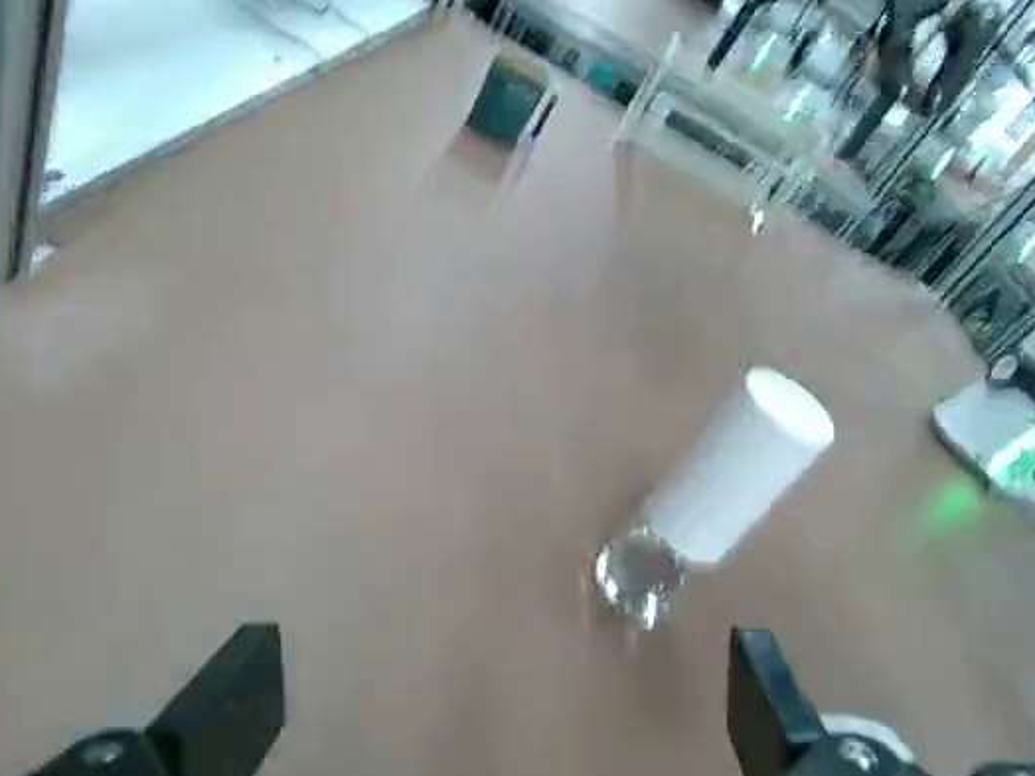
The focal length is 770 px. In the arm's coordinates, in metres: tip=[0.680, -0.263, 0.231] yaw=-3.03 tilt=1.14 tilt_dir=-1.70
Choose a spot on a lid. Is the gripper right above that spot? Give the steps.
Lid: at (747, 463)
Spot straight below the gripper: below the picture
Error right in the picture ~ 0.173 m
Error up in the picture ~ 0.237 m
Picture right, in the arm's axes = (cos(yaw), sin(yaw)) = (cos(-3.03), sin(-3.03)) = (-0.994, -0.111)
Picture up, in the arm's axes = (-sin(yaw), cos(yaw)) = (0.111, -0.994)
Move = error right * picture right + error up * picture up = 0.173 * (-0.994, -0.111) + 0.237 * (0.111, -0.994) = (-0.146, -0.255) m
Target = tip + move = (0.680, -0.263) + (-0.146, -0.255) = (0.534, -0.518) m
Length of the move = sqrt((-0.146)**2 + (-0.255)**2) = 0.294 m
Lined up (within 0.02 m)? 0.294 >= 0.02, so no
